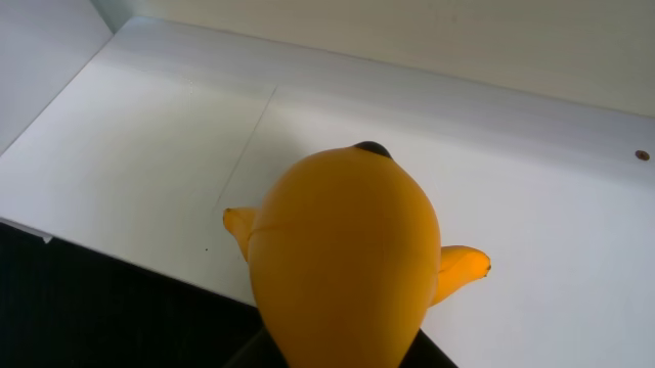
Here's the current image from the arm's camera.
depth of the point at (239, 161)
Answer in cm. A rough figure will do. about 22 cm
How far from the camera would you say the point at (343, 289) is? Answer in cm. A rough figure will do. about 7 cm
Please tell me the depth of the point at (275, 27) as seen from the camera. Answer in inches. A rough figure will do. about 11 in
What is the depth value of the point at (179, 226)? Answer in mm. about 201 mm
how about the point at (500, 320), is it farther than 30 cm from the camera nope
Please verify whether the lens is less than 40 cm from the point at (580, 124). yep
